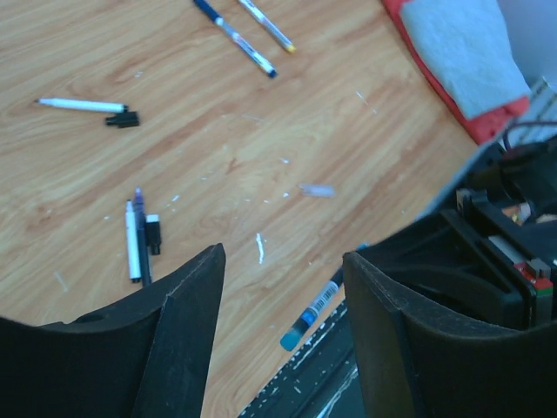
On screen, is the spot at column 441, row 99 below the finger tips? No.
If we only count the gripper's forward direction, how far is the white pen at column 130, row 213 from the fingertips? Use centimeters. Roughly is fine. Still 13 cm.
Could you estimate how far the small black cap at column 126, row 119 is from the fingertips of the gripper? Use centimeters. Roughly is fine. 29 cm.
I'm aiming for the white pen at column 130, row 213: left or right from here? The white pen at column 130, row 213? left.
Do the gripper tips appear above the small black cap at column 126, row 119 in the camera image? No.
